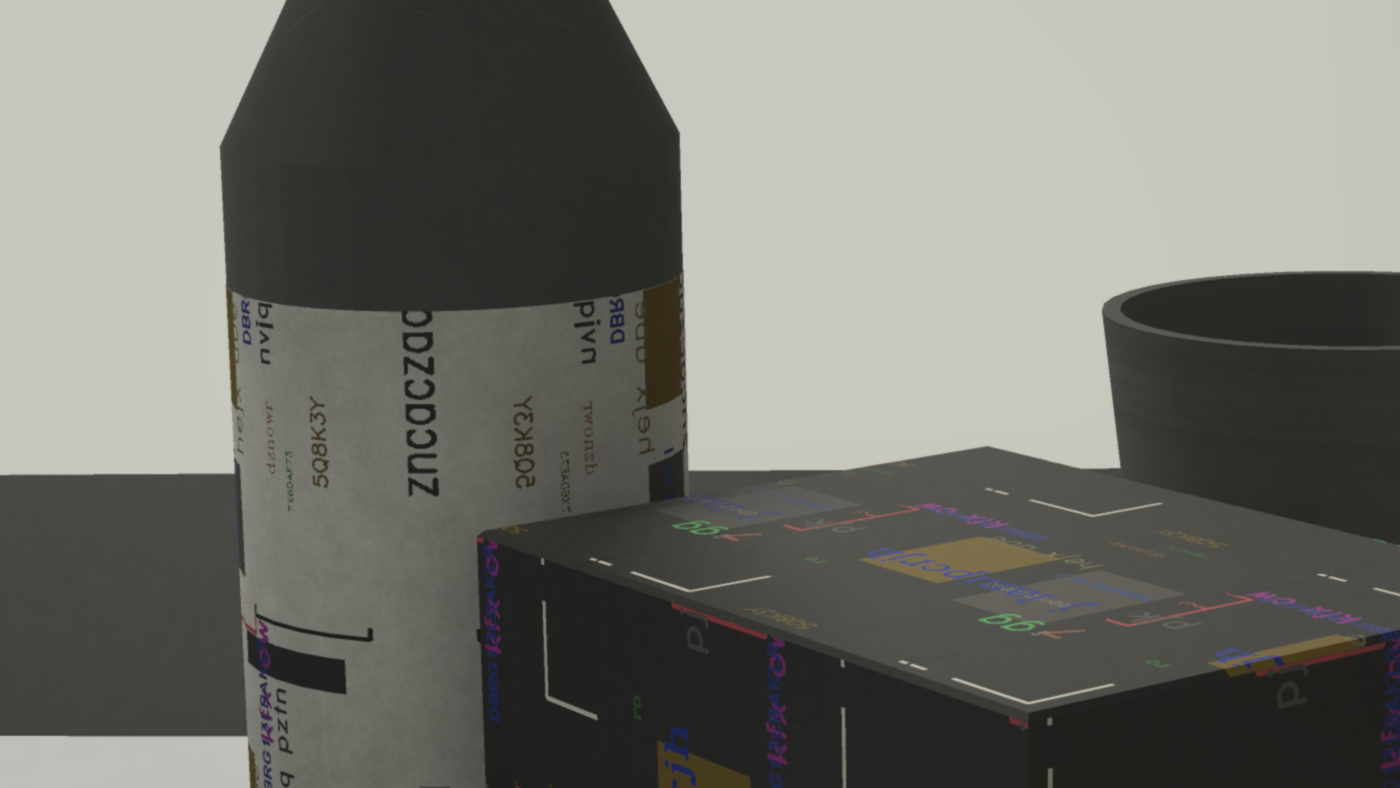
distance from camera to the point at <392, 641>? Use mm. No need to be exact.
approximately 491 mm
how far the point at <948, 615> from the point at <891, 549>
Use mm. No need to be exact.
approximately 35 mm
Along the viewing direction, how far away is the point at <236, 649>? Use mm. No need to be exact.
approximately 4120 mm
